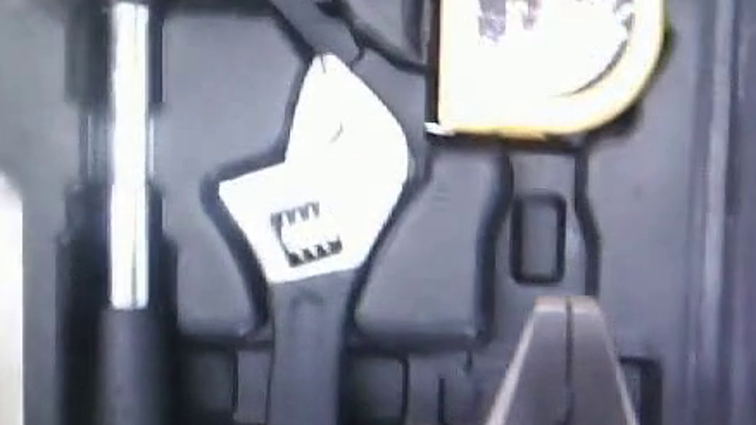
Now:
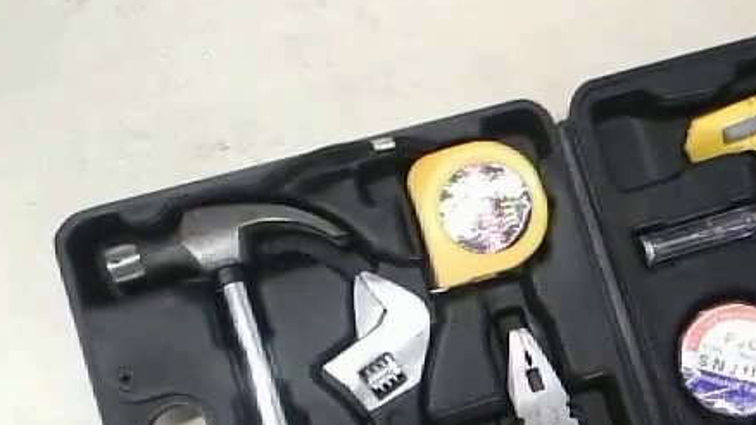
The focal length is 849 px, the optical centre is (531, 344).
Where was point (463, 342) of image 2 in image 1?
[445, 225]
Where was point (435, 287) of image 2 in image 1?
[434, 122]
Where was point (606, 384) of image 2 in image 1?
[650, 367]
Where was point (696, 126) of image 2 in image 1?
out of view
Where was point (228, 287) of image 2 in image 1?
[121, 9]
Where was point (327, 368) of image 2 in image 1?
[223, 192]
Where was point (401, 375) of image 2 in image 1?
[335, 244]
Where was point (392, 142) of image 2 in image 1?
out of view
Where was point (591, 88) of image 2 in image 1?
out of view
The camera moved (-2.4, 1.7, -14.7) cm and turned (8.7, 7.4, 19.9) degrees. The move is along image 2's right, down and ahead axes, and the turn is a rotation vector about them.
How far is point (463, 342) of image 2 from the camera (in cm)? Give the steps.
Same point in image 1: (445, 225)
Lens distortion: small
With the camera's turn undone = (445, 225) rotated by (-8.7, -7.4, -19.9) degrees = (321, 407)
Parallax in x = 321 - 463 = -142 px
Pixels from centre = 321 - 531 = -210 px
Depth = (focal length * move right - pixels from centre * move ahead) / parallax = (849 * (-2.4) - (-210) * (-14.7)) / (-142) = (-2037.6 - 3087) / (-142) = -5124.6 / (-142) = 36.1 cm
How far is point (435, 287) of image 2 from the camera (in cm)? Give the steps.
Same point in image 1: (434, 122)
Lens distortion: small
With the camera's turn undone = (434, 122) rotated by (-8.7, -7.4, -19.9) degrees = (278, 314)
Parallax in x = 278 - 435 = -157 px
Pixels from centre = 278 - 531 = -253 px
Depth = (focal length * move right - pixels from centre * move ahead) / parallax = (849 * (-2.4) - (-253) * (-14.7)) / (-157) = (-2037.6 - 3719.1) / (-157) = -5756.7 / (-157) = 36.7 cm
